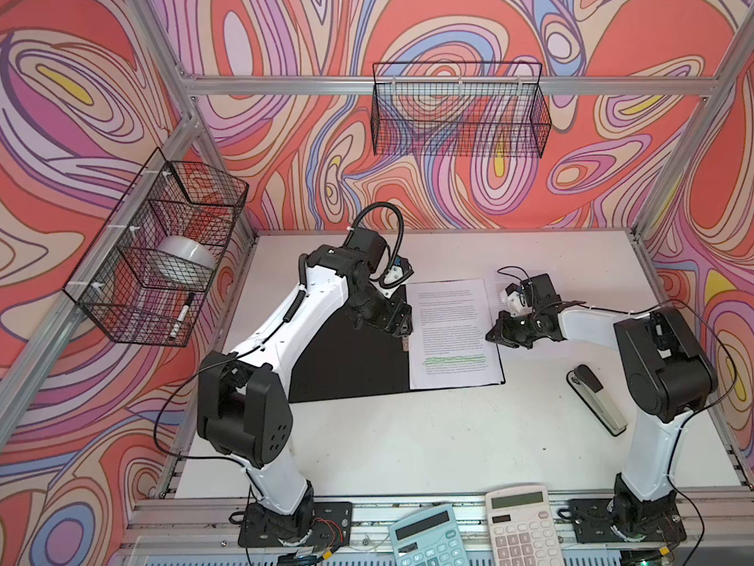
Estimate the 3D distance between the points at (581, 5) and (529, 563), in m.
1.06
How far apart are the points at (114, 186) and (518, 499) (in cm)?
92.1
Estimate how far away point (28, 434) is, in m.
0.57
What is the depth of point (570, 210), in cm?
123.6
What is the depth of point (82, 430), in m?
0.66
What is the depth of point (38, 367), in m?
0.56
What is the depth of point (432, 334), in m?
1.00
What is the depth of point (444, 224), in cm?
127.5
